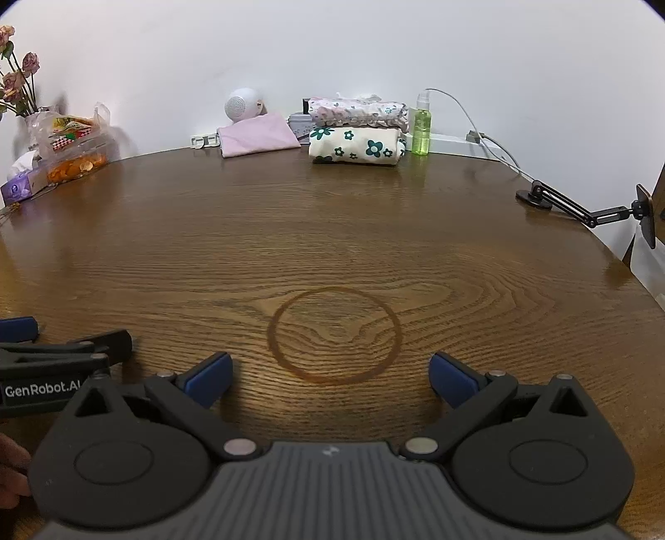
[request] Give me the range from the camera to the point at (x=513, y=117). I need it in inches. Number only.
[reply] 21.8
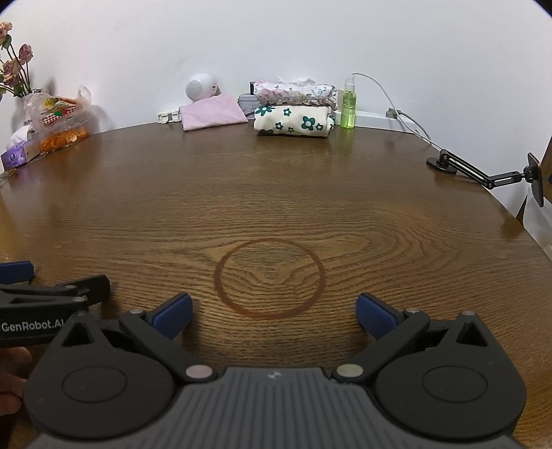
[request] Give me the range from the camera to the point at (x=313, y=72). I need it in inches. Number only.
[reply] 22.4
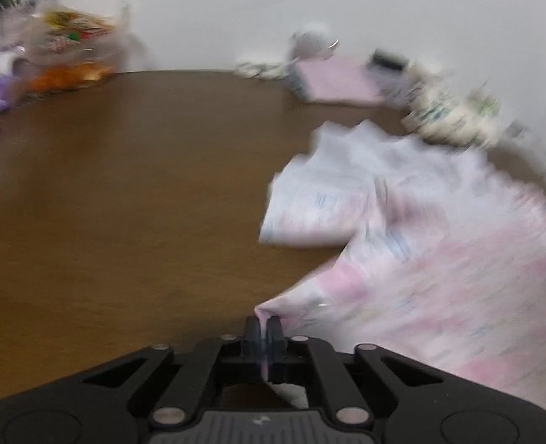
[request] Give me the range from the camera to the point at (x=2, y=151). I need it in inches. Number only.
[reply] 12.4
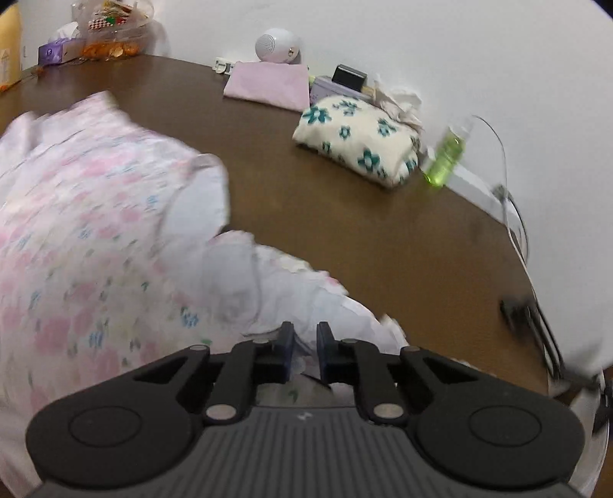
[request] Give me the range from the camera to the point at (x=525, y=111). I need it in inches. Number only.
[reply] 13.6
